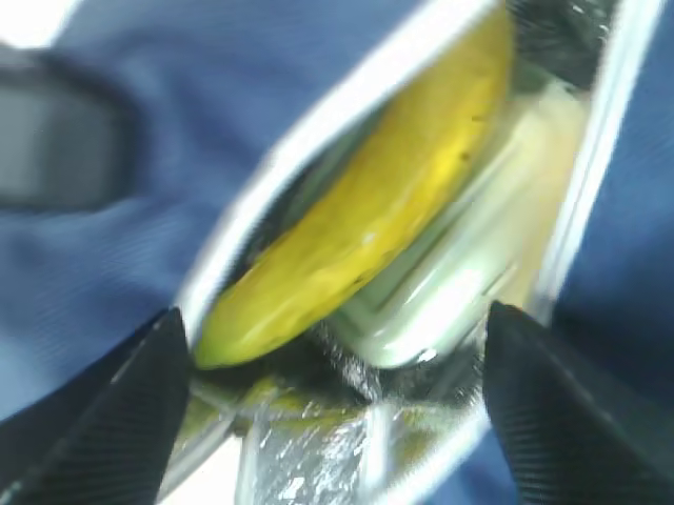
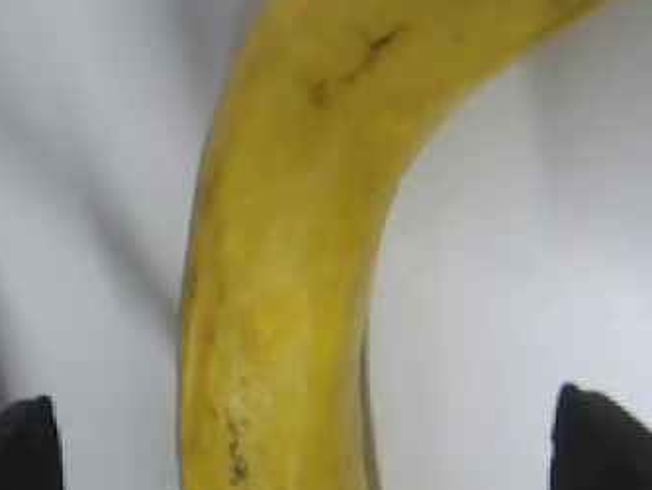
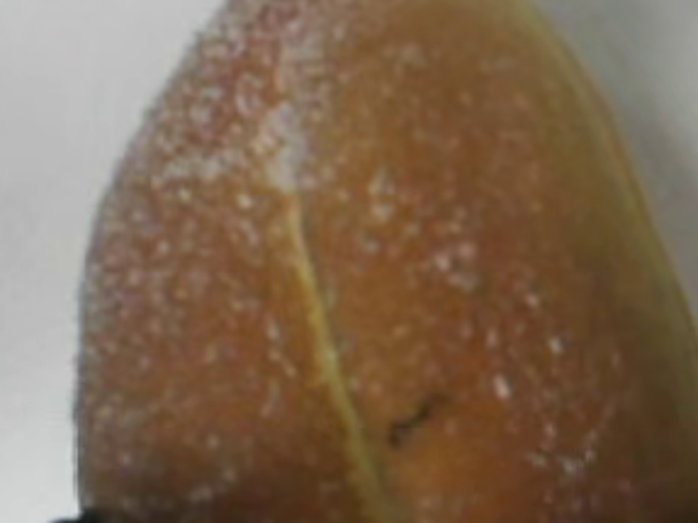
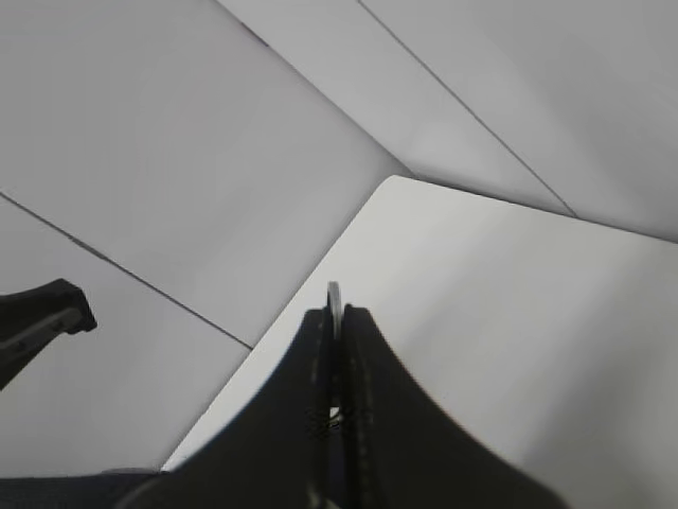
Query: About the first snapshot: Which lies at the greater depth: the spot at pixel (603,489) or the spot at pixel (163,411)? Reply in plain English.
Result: The spot at pixel (163,411) is the farther one.
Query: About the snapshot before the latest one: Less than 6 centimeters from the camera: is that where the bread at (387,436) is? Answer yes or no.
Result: no
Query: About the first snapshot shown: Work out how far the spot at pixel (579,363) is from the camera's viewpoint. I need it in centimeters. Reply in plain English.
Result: It's 9.0 centimeters away.
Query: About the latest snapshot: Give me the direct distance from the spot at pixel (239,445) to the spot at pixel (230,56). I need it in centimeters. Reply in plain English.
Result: Straight line: 68.0 centimeters.
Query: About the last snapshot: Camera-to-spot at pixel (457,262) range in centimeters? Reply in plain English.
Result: The depth is 45.6 centimeters.
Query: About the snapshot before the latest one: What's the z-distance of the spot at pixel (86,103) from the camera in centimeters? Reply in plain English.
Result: Roughly 16.8 centimeters from the viewpoint.
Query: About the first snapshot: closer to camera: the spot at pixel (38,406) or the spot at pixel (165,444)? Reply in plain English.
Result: The spot at pixel (38,406) is nearer the lens.
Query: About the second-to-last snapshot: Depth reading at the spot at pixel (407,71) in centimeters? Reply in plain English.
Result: Around 11.2 centimeters.
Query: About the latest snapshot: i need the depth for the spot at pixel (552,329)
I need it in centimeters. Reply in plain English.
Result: Close to 32.3 centimeters.
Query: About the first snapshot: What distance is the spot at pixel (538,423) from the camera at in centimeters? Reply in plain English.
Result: Roughly 9.3 centimeters from the viewpoint.
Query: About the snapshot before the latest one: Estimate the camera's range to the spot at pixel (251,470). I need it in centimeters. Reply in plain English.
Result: Maybe 10.7 centimeters.
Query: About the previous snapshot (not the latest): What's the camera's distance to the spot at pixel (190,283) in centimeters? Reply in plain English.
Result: The depth is 11.2 centimeters.
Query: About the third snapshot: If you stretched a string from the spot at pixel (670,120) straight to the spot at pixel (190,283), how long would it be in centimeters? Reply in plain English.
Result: It's about 7.6 centimeters.
